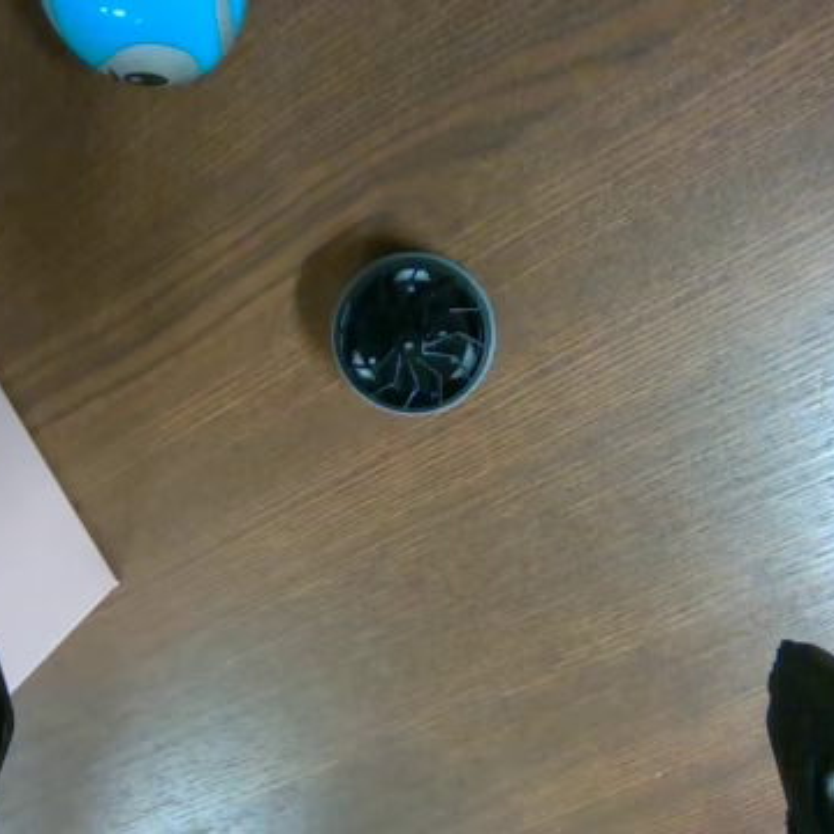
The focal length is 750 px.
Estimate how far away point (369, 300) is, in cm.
23.9
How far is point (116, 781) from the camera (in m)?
0.335
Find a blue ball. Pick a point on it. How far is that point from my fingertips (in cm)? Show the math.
Where the fingertips would meet: pixel (367, 690), depth ≈ 9.5 cm
Blue ball: pixel (156, 42), depth ≈ 20.4 cm
Forward = object depth - fingertip depth = 20.4 - 9.5 = 10.9 cm
Right of the fingertips ≈ -5.8 cm
Down from the fingertips ≈ -13.6 cm
Distance = sqrt(forward^2 + right^2 + down^2) = sqrt(10.9^2 + (-5.8)^2 + (-13.6)^2) = 18.4 cm
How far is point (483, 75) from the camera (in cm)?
23.7
